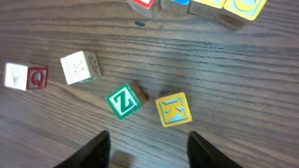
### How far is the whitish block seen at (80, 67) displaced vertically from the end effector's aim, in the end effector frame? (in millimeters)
up by 19

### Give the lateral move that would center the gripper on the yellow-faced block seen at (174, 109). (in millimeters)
right by 25

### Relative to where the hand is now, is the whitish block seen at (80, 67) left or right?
left

